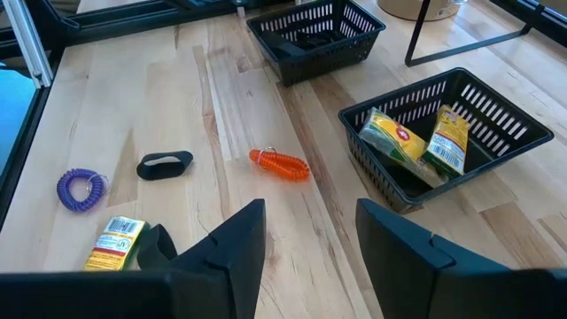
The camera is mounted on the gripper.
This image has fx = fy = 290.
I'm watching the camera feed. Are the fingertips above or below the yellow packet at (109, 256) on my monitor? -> above
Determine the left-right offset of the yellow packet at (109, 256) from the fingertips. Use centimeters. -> left 16.5
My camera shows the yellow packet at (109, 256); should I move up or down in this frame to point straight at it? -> down
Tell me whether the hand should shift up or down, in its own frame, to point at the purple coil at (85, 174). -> down
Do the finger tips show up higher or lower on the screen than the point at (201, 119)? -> lower
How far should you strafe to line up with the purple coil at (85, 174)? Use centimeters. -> left 23.4
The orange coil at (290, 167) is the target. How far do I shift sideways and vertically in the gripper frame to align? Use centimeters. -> left 1.0, then down 5.8
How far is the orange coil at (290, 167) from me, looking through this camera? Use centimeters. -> 30.0
